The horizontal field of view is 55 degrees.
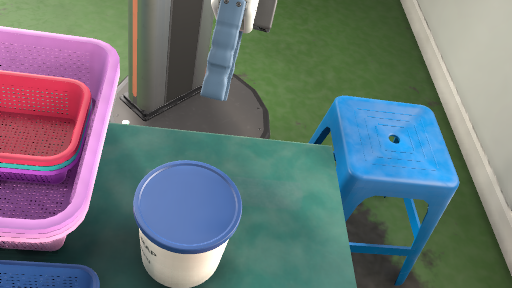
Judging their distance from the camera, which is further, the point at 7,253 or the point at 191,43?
the point at 191,43

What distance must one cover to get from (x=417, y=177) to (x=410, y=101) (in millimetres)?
995

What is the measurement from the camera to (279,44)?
2.20m

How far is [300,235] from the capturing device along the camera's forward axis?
2.153ft

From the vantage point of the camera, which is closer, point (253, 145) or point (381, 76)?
point (253, 145)

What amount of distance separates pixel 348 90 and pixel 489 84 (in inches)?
21.23

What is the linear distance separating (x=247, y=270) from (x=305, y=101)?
4.678 feet

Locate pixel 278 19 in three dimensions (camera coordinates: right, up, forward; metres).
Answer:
(0.107, 0.592, 2.331)

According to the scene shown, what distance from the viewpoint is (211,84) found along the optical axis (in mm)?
471

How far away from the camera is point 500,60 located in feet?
5.89

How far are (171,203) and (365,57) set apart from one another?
1.89 m

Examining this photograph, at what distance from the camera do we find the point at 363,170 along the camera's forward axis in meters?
1.17

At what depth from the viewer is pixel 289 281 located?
60.9 cm

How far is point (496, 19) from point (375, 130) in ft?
3.05

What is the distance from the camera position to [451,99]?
206.7 cm

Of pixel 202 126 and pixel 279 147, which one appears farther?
pixel 202 126

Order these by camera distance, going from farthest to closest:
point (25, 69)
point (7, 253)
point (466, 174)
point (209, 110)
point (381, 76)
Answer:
1. point (381, 76)
2. point (466, 174)
3. point (209, 110)
4. point (25, 69)
5. point (7, 253)

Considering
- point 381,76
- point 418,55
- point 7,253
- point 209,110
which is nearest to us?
point 7,253

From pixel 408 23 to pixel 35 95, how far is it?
7.365 feet

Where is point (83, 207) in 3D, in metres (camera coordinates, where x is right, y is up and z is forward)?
(-0.181, -0.066, 0.513)

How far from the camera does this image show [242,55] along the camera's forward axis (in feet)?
6.89

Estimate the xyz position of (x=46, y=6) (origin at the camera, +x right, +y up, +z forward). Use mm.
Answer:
(-883, 580, 2068)

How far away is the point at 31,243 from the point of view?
0.55 metres
